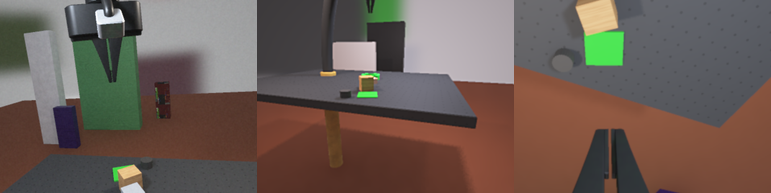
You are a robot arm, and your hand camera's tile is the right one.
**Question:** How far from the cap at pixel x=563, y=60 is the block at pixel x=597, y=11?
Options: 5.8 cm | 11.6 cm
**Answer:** 11.6 cm

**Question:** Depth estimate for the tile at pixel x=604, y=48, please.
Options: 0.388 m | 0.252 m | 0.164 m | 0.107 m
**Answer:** 0.388 m

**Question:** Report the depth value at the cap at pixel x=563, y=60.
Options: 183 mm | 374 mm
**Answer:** 374 mm

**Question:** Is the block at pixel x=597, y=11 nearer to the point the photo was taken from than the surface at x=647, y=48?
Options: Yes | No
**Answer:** Yes

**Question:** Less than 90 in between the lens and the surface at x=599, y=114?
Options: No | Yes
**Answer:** Yes

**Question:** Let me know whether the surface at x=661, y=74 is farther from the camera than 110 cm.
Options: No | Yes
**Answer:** No

